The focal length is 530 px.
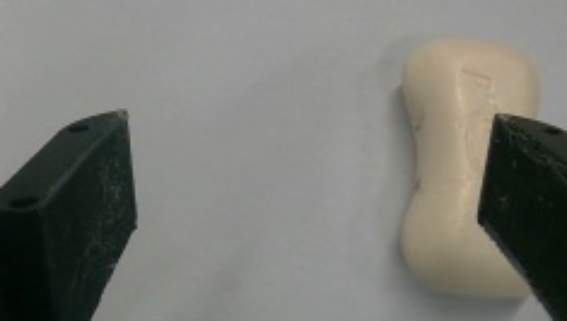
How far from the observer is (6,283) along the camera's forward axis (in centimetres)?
7.2

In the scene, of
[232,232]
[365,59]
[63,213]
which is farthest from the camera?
[365,59]

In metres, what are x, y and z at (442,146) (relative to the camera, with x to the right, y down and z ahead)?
(0.053, -0.005, 0.175)

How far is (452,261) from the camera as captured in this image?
16.5cm

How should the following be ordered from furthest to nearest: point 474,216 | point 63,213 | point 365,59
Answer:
point 365,59, point 474,216, point 63,213

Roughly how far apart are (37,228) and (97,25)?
155 mm

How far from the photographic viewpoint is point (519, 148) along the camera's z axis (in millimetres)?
94

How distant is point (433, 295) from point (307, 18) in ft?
0.390

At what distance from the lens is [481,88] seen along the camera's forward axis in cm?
17.7

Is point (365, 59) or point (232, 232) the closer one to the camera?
point (232, 232)

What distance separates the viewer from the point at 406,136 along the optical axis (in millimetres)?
205

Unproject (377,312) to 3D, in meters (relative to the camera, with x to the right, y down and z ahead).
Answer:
(0.033, 0.053, 0.183)

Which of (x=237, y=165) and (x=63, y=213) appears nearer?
(x=63, y=213)

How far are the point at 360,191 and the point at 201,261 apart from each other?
0.064 m

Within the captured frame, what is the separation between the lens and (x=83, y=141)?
0.090 meters

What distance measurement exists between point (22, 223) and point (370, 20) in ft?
0.583

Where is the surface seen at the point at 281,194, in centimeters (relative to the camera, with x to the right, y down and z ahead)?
(-0.1, 1.2, 19.3)

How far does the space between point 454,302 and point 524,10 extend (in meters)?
0.130

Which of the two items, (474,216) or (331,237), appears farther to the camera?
(331,237)

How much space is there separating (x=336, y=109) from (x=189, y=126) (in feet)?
0.188

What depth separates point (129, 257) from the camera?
7.15 inches

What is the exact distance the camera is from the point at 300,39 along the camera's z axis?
0.699 ft

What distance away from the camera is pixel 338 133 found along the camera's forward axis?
7.97 inches
